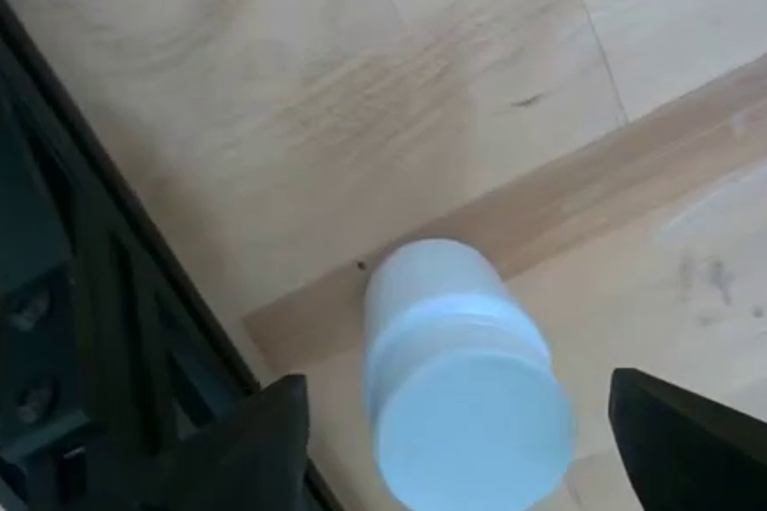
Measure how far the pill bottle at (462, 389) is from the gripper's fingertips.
8 millimeters.

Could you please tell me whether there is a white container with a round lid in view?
Yes, there is.

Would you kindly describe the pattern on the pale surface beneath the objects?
It has a wood-grain pattern with straight seams and a few small dark marks.

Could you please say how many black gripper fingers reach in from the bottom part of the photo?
Two fingers.

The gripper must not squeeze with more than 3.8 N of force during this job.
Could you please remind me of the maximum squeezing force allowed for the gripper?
The maximum squeezing force allowed is 3.8 N.

